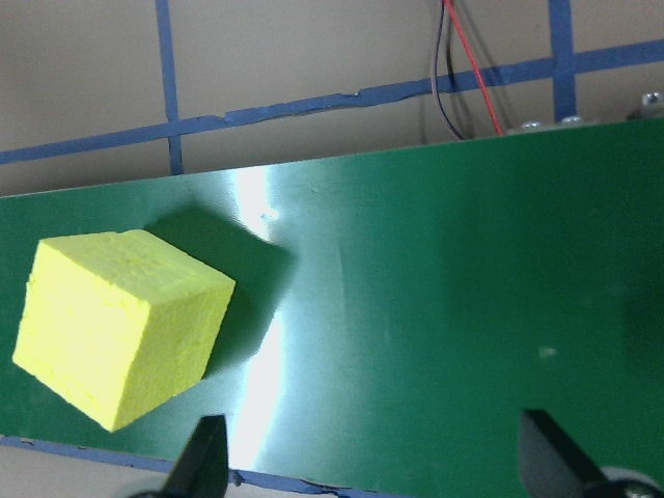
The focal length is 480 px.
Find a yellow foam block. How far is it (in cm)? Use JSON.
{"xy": [118, 328], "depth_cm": 18.7}
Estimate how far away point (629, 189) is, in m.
0.170
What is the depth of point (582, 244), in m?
0.177
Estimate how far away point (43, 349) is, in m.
0.203
